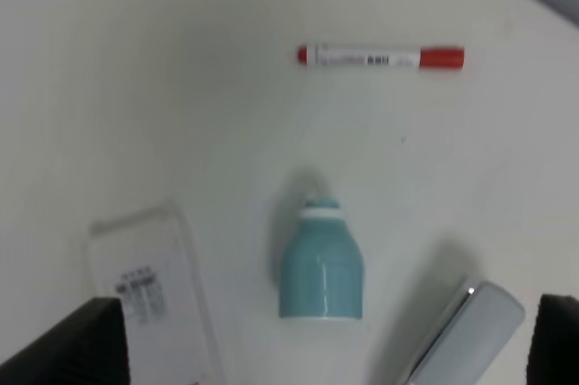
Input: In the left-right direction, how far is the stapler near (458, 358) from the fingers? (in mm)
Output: right by 93 mm
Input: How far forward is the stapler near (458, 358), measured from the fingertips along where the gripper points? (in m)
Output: around 0.225 m
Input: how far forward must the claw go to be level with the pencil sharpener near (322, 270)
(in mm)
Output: around 238 mm
